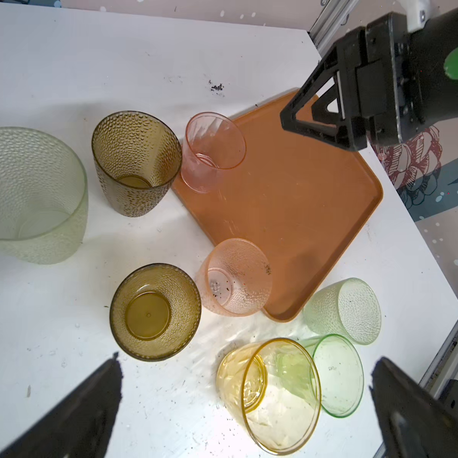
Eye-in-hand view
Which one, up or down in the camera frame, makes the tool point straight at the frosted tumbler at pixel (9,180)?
up
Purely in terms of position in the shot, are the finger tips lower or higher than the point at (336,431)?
higher
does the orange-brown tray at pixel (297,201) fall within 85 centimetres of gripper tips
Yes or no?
yes
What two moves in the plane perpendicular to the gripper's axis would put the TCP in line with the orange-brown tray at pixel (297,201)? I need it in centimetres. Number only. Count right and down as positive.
[9, 7]
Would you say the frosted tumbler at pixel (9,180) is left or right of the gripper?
left
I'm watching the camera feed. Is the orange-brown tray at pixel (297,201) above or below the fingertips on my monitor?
above
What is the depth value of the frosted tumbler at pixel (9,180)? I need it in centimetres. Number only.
21
